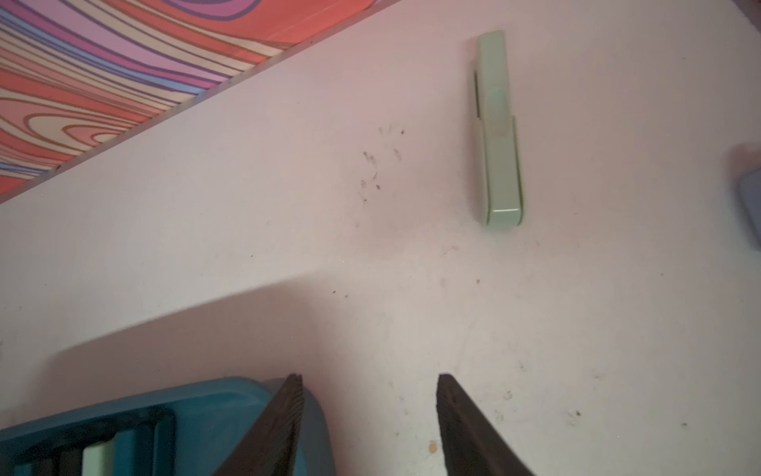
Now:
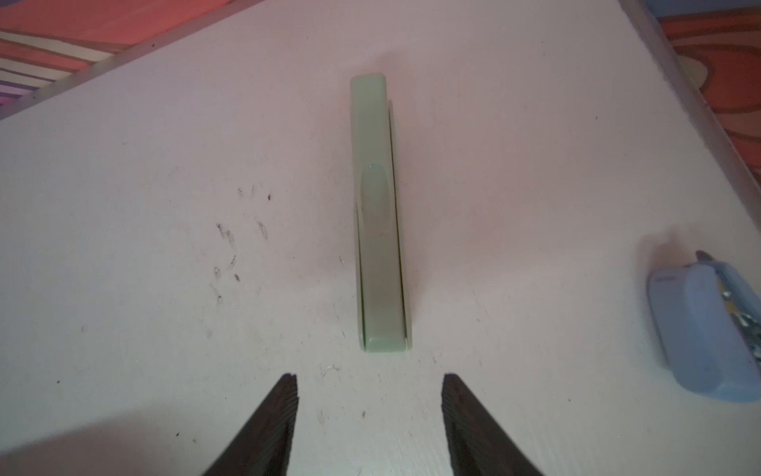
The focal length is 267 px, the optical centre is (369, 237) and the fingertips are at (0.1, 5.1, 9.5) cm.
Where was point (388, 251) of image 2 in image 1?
[509, 149]
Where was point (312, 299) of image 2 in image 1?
[436, 200]
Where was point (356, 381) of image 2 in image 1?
[471, 257]
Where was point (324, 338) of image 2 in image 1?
[445, 227]
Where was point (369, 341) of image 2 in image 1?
[492, 212]
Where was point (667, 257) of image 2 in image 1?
[760, 162]
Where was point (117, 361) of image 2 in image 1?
[291, 243]
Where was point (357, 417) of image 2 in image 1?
[472, 283]
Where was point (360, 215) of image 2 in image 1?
[485, 123]
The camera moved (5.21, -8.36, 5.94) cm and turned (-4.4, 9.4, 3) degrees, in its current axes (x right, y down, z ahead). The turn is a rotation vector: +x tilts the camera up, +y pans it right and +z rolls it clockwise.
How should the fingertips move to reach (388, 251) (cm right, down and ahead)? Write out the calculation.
In image 1: (509, 149)
Lens distortion: small
Corrected for the turn = (509, 149) rotated by (4.4, -9.4, -3) degrees = (455, 127)
Disparity in y = 127 - 251 = -124 px
Pixels from centre = 127 - 237 = -110 px
Depth = (focal length · move down - pixels from centre · move ahead) / disparity = (267 · (-8.36) - (-110) · 5.94) / (-124) = (-2232.12 - (-653.4)) / (-124) = -1578.72 / (-124) = 12.7 cm
Right of the camera = (x - centre x) · depth / focal length = (388 - 369) · 12.7 / 267 = 0.9 cm
Down from the camera = (y - centre y) · depth / focal length = (251 - 237) · 12.7 / 267 = 0.7 cm
From the fingertips = (right, down, depth) - fingertips = (0.9, 0.7, 12.7) - (0.1, 5.1, 9.5) = (0.8, -4.4, 3.2) cm
Between the fingers? no
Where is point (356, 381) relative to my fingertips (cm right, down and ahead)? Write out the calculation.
In image 1: (471, 257)
Lens distortion: small
Corrected for the turn = (471, 257) rotated by (4.4, -9.4, -3) degrees = (424, 232)
Disparity in y = 232 - 381 = -149 px
Pixels from centre = 232 - 237 = -5 px
Depth = (focal length · move down - pixels from centre · move ahead) / disparity = (267 · (-8.36) - (-5) · 5.94) / (-149) = (-2232.12 - (-29.7)) / (-149) = -2202.42 / (-149) = 14.8 cm
Right of the camera ≈ -0.7 cm
Down from the camera ≈ 7.4 cm
From the fingertips = (right, down, depth) - fingertips = (-0.7, 7.4, 14.8) - (0.1, 5.1, 9.5) = (-0.8, 2.3, 5.3) cm
Between the fingers? no
